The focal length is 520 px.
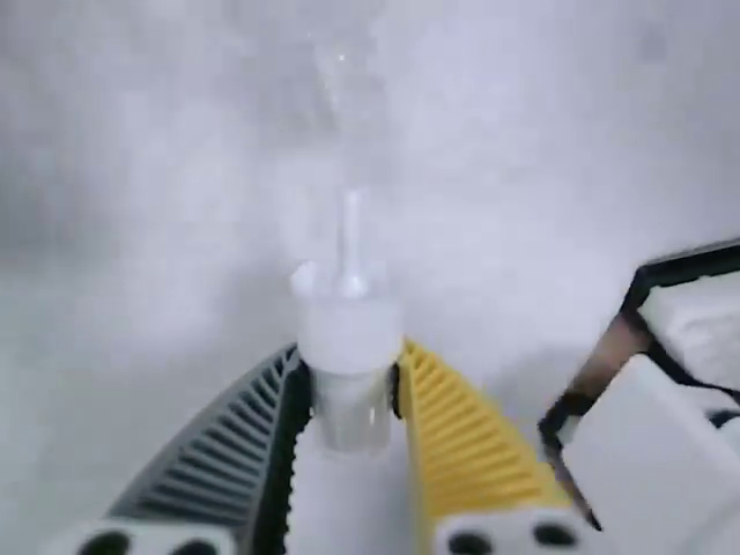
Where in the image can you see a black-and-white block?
[671, 383]

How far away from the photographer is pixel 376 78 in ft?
0.435

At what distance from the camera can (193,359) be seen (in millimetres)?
162

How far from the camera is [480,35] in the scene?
13.1cm

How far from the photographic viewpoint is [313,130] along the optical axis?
136mm

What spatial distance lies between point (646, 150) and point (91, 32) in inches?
5.75

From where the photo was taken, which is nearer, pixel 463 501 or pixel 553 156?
pixel 463 501

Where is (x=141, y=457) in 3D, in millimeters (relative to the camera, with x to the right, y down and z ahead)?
(-78, 60, 177)

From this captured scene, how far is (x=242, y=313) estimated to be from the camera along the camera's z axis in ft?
0.516

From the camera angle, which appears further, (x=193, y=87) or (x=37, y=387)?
(x=37, y=387)

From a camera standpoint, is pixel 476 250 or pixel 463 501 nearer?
pixel 463 501

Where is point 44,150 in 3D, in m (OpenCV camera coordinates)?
(-0.081, -0.032, 0.130)

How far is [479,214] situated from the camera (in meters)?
0.151

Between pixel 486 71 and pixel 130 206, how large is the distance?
10.0cm

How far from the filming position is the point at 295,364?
11.7 cm

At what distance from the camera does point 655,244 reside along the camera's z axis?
6.51 inches

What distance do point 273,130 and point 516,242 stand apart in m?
0.077

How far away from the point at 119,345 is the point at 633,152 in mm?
160
